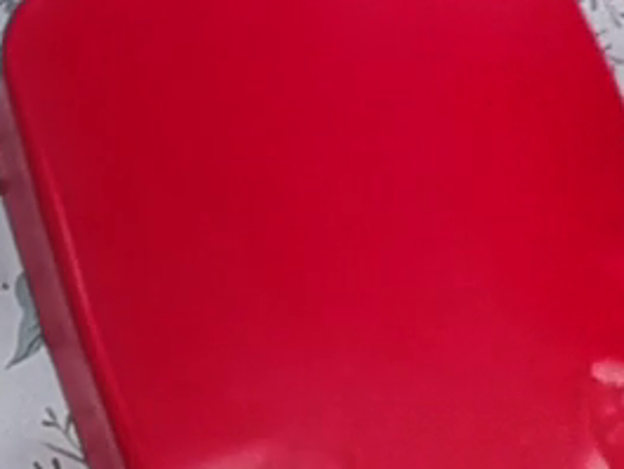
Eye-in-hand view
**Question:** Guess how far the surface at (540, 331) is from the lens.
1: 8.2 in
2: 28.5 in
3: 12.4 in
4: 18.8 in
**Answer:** 1

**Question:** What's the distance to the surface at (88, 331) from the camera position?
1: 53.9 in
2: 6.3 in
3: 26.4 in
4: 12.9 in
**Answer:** 2

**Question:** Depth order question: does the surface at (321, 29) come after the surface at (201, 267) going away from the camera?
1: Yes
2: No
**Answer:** 1

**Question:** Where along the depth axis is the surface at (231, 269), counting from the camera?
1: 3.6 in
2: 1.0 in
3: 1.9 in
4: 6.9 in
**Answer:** 4

